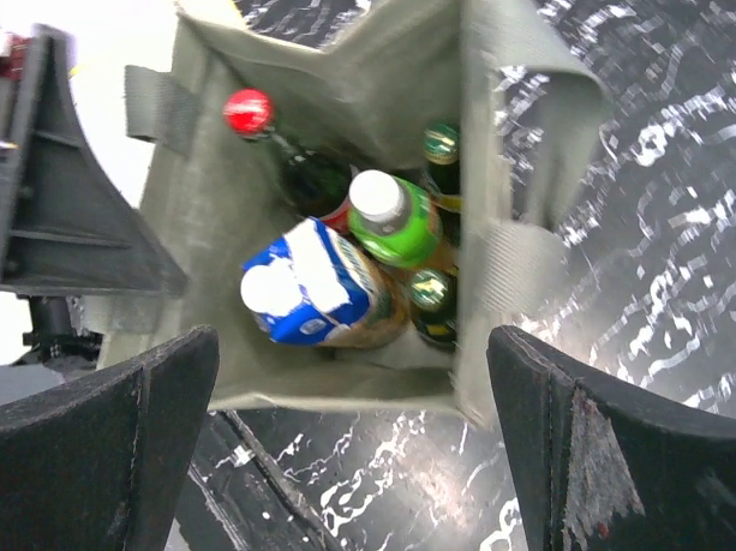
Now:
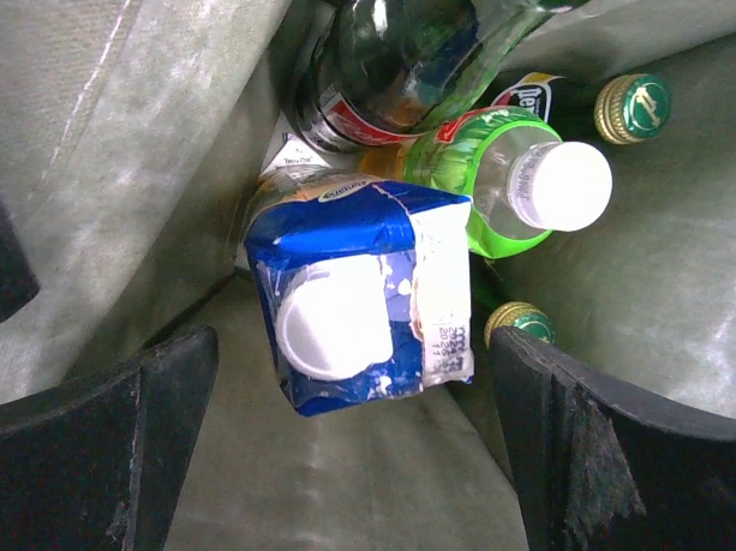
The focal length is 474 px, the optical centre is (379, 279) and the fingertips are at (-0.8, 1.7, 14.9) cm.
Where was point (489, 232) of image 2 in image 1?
[380, 238]
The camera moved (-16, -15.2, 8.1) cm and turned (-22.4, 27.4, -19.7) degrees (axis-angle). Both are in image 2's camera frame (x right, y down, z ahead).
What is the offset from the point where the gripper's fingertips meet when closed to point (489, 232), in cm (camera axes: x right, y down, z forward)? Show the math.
In image 1: (380, 238)
Lens distortion: small
Corrected for the turn = (380, 238) rotated by (22.4, -27.4, 19.7) degrees = (177, -27)
Disparity in x = 177 - 489 = -312 px
Pixels from centre = 177 - 379 = -202 px
Depth = (focal length × move right - pixels from centre × move ahead) / disparity = (474 × (-16) - (-202) × 8.1) / (-312) = (-7584 - (-1636.2)) / (-312) = -5947.8 / (-312) = 19.1 cm
Right of the camera = (x - centre x) × depth / focal length = (489 - 379) × 19.1 / 474 = 4.4 cm
Down from the camera = (y - centre y) × depth / focal length = (232 - 279) × 19.1 / 474 = -1.9 cm
From the fingertips = (right, down, depth) - fingertips = (4.4, -1.9, 19.1) - (-0.8, 1.7, 14.9) = (5.2, -3.6, 4.2) cm
Between the fingers? no
